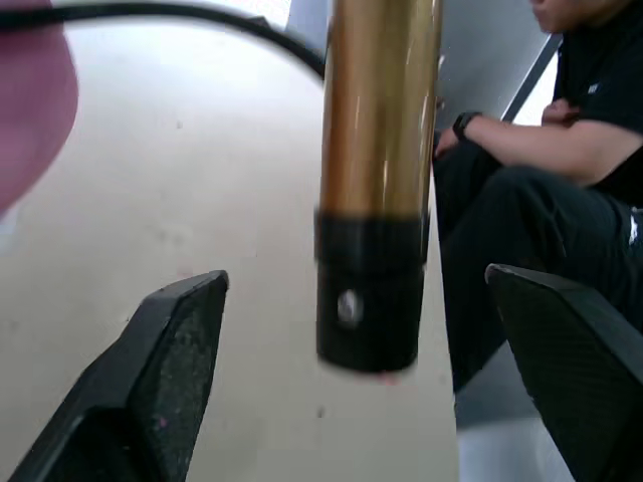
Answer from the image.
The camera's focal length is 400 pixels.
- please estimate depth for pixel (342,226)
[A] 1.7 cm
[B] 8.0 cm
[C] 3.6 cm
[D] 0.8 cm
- B
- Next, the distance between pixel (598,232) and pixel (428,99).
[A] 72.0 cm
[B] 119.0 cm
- A
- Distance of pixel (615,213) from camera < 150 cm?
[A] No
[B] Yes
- B
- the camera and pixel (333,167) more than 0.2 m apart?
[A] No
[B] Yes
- A
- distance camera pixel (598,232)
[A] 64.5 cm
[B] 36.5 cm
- A
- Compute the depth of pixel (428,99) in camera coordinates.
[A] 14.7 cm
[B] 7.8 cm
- B
